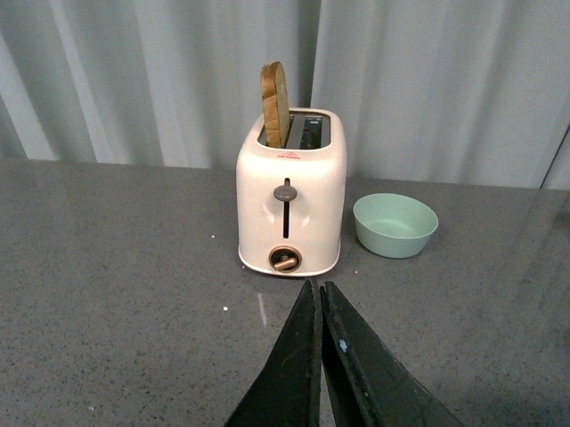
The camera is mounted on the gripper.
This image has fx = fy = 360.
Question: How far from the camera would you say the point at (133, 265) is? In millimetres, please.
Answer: Around 479 mm.

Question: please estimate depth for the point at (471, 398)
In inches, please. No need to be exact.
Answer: 13 in, roughly.

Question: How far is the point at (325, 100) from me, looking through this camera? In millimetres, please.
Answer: Approximately 628 mm.

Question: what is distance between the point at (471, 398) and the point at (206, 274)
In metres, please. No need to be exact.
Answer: My estimate is 0.32 m.

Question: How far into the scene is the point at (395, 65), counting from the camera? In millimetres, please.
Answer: It's about 593 mm away.

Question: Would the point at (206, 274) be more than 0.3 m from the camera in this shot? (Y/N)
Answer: Y.

